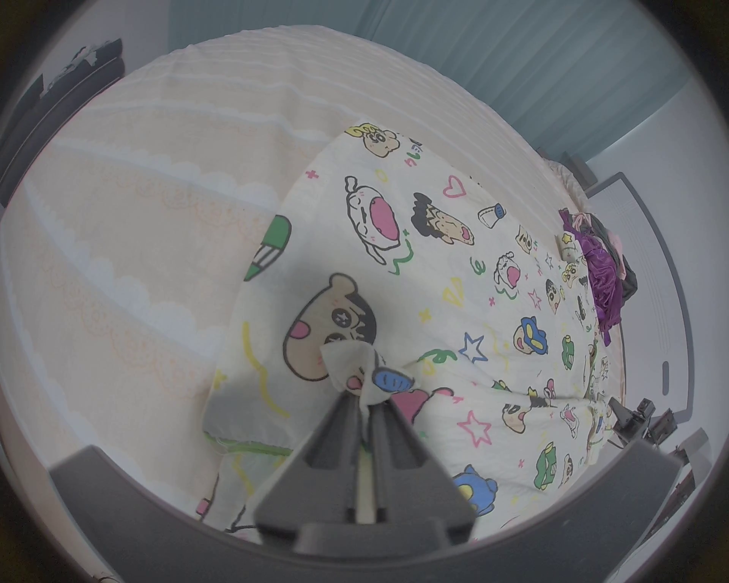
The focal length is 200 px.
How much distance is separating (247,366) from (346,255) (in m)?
0.07

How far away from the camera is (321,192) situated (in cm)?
11.3

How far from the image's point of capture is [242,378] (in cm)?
6.6

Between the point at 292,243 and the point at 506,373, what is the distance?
0.17 meters

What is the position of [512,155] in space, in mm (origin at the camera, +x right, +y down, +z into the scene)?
(381, -349, 369)

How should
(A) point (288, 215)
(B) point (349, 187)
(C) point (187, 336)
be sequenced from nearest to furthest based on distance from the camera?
(C) point (187, 336), (A) point (288, 215), (B) point (349, 187)

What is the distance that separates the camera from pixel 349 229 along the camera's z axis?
0.11 meters

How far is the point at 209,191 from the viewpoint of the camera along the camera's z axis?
0.09m

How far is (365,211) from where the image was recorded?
12.0 cm

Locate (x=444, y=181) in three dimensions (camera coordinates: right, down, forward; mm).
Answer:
(80, -109, 172)

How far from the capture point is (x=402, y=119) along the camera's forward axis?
196 millimetres

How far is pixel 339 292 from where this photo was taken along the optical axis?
9.5cm

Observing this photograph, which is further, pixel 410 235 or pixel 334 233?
pixel 410 235

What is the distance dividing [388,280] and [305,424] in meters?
0.08

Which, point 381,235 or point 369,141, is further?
point 369,141

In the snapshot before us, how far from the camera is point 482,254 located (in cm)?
15.5

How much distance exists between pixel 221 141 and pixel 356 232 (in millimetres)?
122

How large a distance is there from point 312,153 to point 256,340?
0.13m

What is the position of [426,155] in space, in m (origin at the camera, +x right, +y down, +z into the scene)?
(0.066, -0.143, 0.178)

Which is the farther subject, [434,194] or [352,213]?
[434,194]

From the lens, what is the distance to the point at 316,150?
0.12 meters

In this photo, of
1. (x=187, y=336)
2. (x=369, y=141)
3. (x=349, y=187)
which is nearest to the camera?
(x=187, y=336)

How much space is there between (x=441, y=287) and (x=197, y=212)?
150 mm
